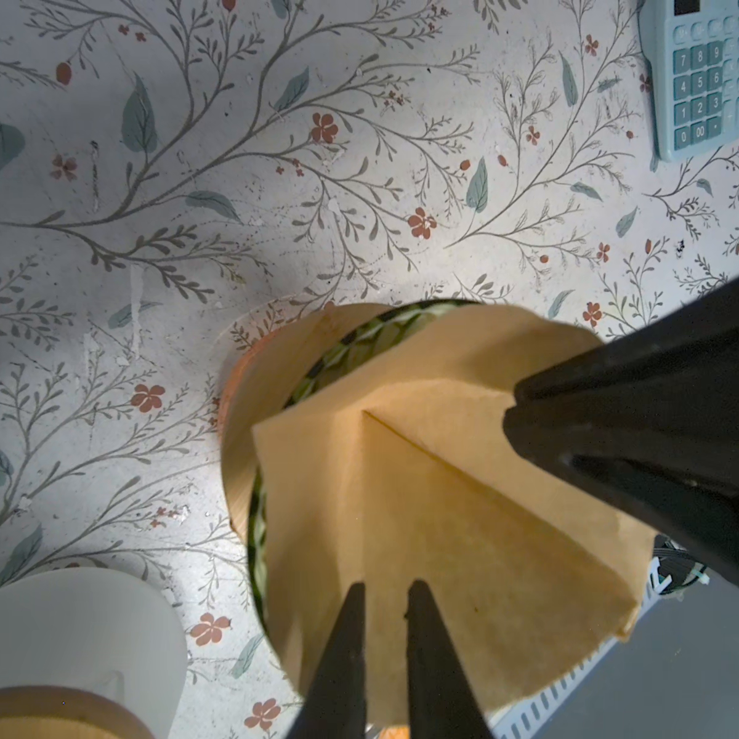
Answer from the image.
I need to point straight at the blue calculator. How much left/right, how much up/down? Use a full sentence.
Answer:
Getting the TCP in line with the blue calculator takes 24.4 centimeters to the right and 16.1 centimeters up.
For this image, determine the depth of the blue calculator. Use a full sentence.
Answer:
The blue calculator appears at a camera distance of 32.0 centimeters.
